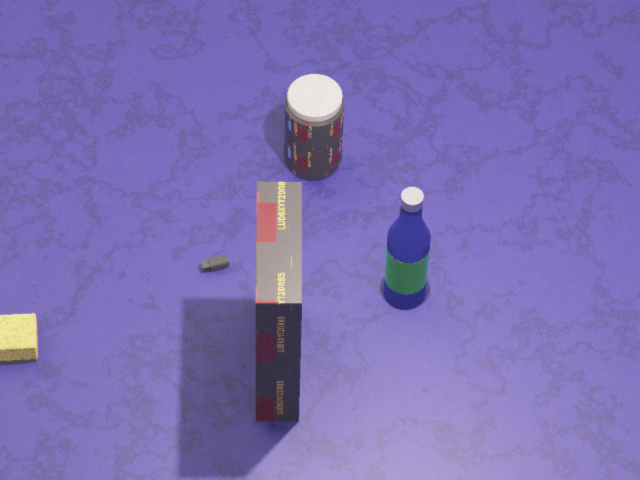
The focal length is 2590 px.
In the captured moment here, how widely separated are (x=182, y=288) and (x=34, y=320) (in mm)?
221

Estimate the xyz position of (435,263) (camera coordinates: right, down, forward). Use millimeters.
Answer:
(165, 34, 3703)

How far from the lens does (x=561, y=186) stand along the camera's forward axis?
3.788 metres

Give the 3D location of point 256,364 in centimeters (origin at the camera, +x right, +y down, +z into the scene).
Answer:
(-8.4, 16.5, 342.6)

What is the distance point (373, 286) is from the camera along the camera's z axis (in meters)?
3.678

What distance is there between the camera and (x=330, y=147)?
3729 millimetres

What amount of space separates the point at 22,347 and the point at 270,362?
1.218ft

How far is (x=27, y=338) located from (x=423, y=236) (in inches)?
22.19

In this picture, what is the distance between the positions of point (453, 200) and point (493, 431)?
0.395 metres

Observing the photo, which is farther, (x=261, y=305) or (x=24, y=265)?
(x=24, y=265)

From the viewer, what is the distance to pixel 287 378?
136.01 inches

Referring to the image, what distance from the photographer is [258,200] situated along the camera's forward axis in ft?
11.166

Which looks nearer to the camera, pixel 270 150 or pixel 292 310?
pixel 292 310

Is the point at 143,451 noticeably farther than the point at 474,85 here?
No

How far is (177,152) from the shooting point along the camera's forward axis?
3.810 m

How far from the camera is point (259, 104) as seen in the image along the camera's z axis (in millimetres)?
3866

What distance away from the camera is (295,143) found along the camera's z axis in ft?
12.218
